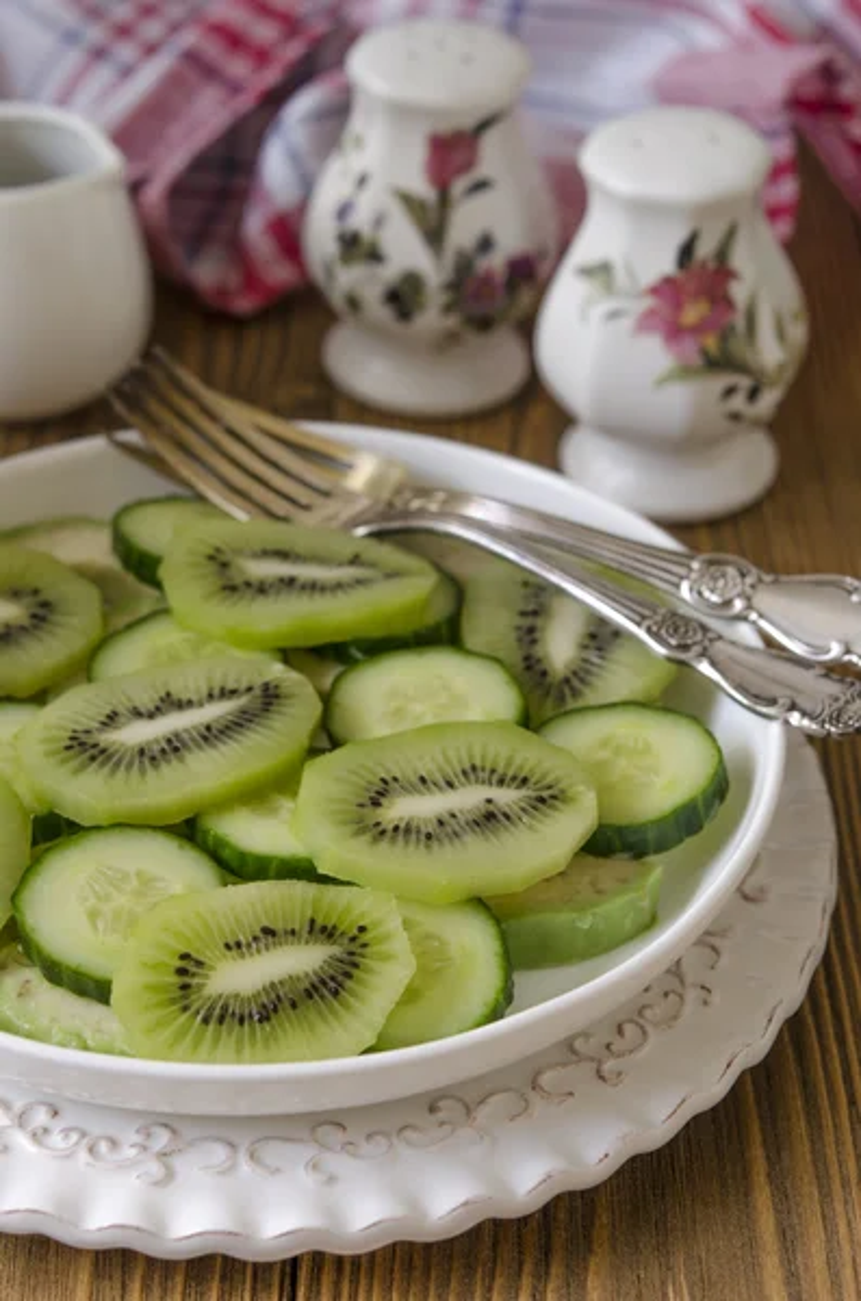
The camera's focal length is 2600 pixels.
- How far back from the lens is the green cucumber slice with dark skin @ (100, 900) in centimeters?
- 41.9 centimeters.
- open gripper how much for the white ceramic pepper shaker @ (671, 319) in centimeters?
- 5.6 centimeters.
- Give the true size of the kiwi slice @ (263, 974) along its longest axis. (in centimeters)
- 4.7 centimeters.
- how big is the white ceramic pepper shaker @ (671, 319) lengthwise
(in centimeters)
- 8.6 centimeters.
